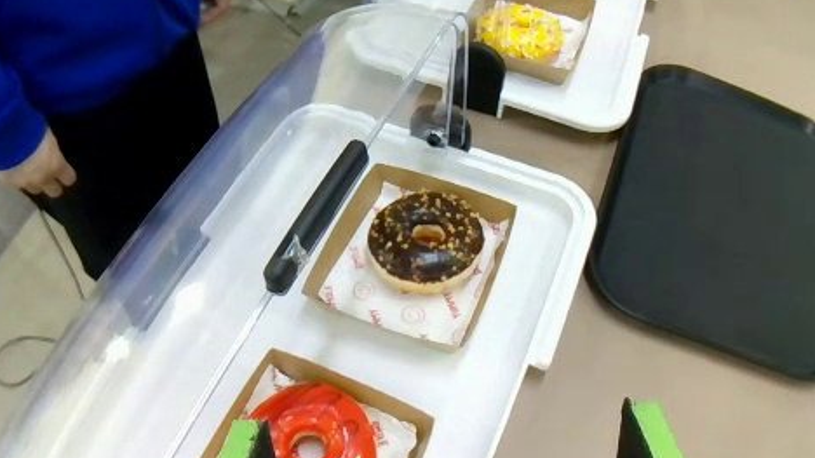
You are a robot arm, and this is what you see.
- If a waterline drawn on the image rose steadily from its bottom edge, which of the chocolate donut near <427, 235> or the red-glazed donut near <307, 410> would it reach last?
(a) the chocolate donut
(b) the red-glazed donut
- (a)
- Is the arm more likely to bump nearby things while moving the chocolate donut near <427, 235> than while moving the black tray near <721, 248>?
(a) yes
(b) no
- (b)
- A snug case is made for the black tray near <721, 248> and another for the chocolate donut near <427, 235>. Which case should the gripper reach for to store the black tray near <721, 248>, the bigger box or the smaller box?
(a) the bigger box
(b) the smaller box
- (a)
